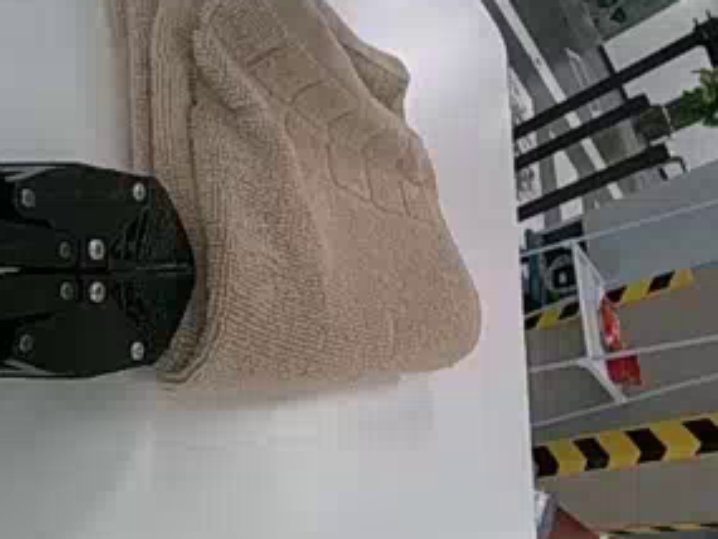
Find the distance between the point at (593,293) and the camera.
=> 2.00 m
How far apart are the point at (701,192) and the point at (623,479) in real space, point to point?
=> 1.20 m
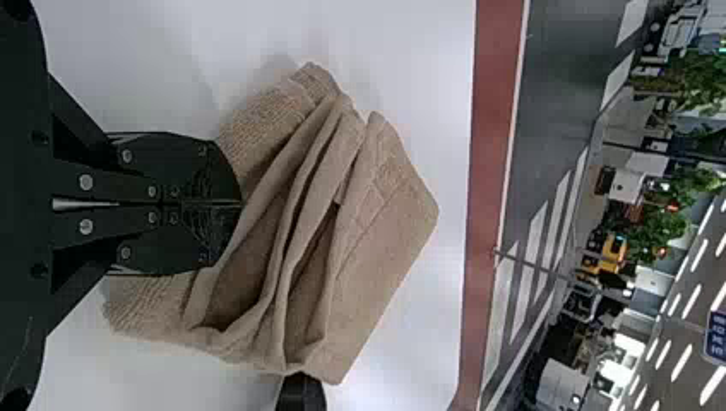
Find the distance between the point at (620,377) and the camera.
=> 9.22 m
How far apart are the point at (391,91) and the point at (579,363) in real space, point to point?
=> 9.94 m
